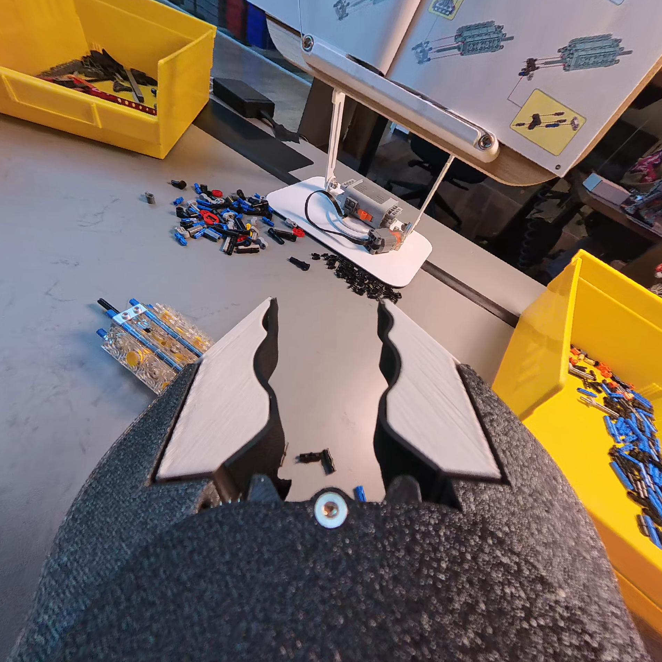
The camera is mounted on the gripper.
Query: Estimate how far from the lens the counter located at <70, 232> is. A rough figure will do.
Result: 25 centimeters.
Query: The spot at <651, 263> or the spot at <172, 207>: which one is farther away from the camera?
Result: The spot at <651, 263>, by depth.
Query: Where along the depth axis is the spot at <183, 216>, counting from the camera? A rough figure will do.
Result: Roughly 30 centimeters from the viewpoint.
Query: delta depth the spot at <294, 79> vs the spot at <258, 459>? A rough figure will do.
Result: Something like 335 centimeters.
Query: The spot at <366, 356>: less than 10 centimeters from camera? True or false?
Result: False
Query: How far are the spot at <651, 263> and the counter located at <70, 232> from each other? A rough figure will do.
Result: That's roughly 66 centimeters.
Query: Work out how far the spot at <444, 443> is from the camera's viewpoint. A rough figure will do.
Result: Roughly 7 centimeters.
